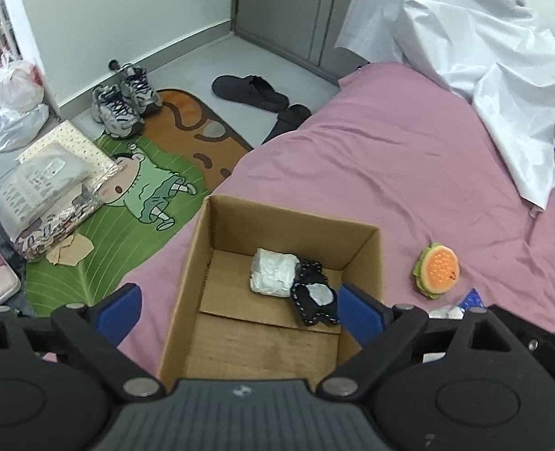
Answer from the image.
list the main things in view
An open cardboard box with small items in it, a pink sheet, shoes, black slippers, a printed mat, plastic bags, a round orange and green item and black gripper parts.
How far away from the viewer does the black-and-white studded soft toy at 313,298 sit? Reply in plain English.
From the lens, the black-and-white studded soft toy at 313,298 is about 31.4 centimetres away.
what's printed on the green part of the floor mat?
a cartoon animal
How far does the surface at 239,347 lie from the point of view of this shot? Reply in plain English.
In camera coordinates, the surface at 239,347 has a depth of 31.1 centimetres.
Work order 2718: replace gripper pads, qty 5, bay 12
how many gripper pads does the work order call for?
5 pads
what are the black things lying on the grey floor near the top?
a pair of slippers
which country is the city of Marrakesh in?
Marrakesh is in Morocco.
